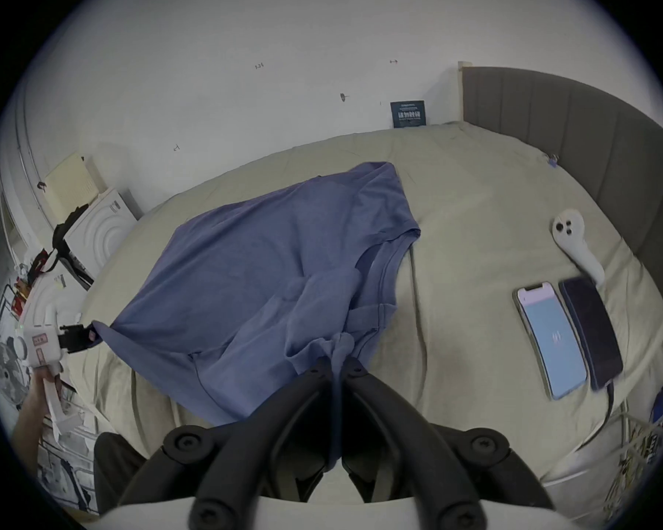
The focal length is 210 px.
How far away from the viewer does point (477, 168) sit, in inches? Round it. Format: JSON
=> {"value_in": 15}
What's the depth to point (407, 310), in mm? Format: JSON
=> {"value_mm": 221}
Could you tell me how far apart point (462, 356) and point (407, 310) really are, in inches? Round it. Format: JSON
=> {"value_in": 3}
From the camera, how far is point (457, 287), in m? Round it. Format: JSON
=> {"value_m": 0.22}
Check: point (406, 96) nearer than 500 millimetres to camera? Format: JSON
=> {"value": false}
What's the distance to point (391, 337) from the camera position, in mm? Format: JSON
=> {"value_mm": 206}
